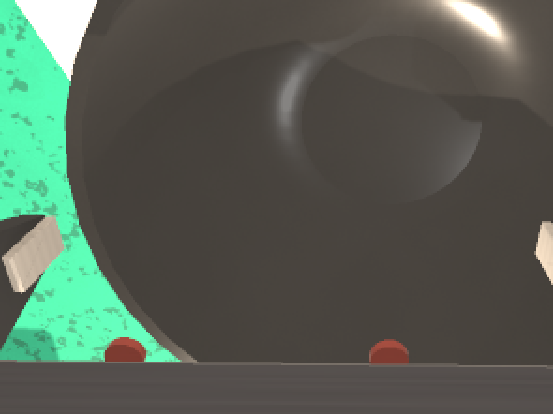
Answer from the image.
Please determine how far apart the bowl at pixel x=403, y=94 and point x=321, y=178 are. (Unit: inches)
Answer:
approximately 1.3 inches
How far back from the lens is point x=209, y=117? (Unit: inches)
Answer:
approximately 4.9 inches
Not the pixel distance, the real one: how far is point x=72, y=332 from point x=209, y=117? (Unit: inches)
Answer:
approximately 4.4 inches
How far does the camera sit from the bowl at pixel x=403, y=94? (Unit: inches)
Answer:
approximately 5.0 inches
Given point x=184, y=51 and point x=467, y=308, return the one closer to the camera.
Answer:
point x=184, y=51
